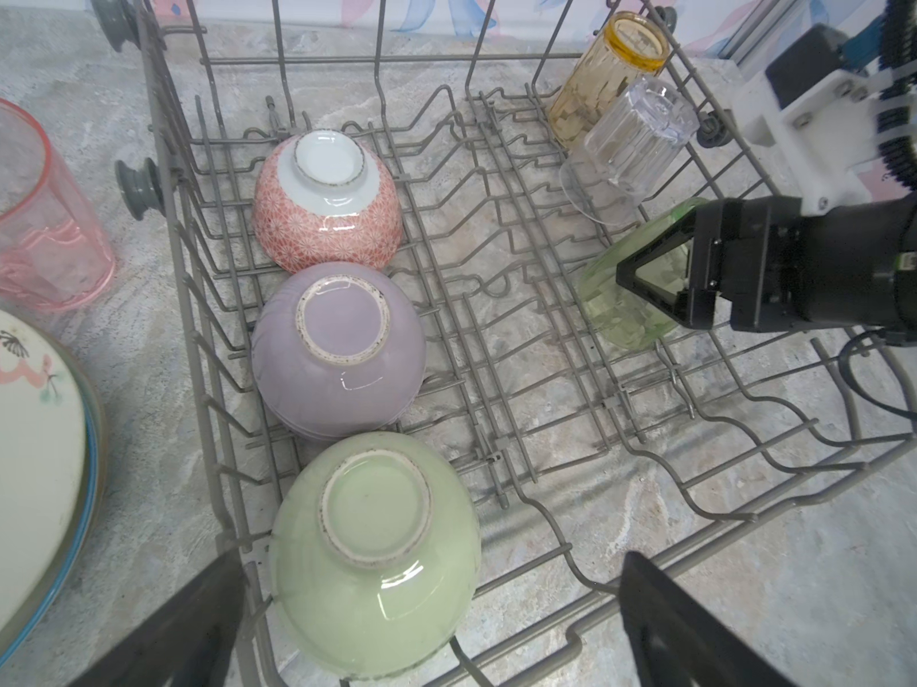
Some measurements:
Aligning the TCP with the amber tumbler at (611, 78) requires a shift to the right.
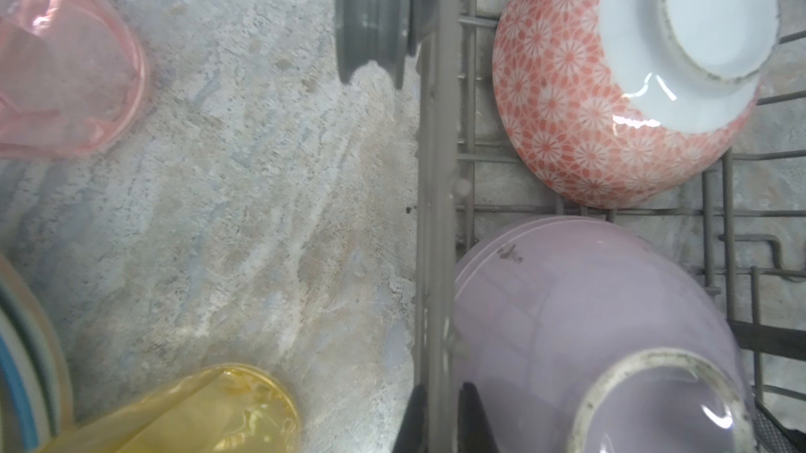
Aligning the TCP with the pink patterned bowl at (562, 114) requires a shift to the right.
